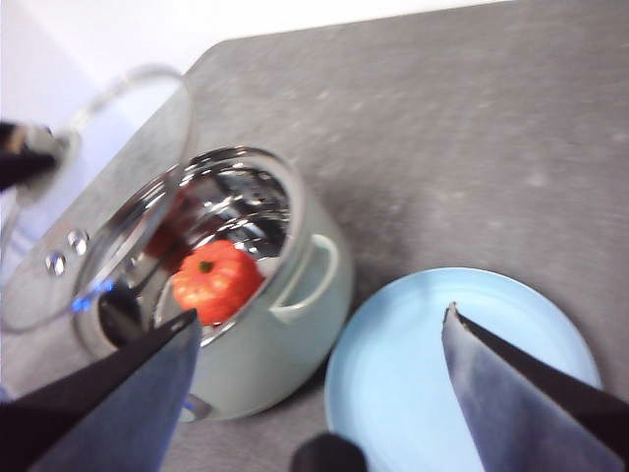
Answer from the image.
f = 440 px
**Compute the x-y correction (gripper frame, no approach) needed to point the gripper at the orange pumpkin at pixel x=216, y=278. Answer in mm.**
92 to the left / 104 down

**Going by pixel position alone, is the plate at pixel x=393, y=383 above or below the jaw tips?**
below

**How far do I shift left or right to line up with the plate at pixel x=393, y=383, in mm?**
14 to the right

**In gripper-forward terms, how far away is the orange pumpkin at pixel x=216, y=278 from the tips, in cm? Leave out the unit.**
23.2

